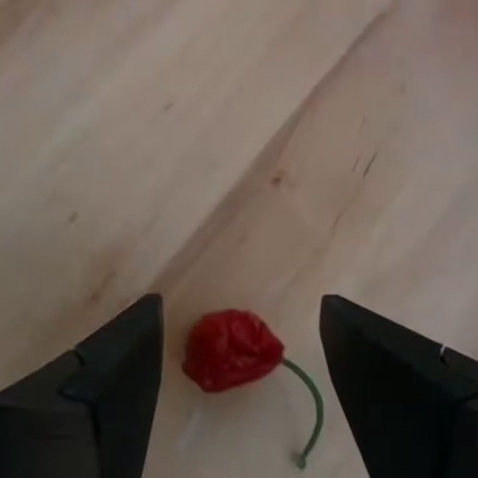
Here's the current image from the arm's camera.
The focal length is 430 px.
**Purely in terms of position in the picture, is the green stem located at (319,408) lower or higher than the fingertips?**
lower

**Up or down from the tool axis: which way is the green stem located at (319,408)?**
down

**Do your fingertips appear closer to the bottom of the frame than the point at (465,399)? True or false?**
false

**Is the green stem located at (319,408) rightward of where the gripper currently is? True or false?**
true

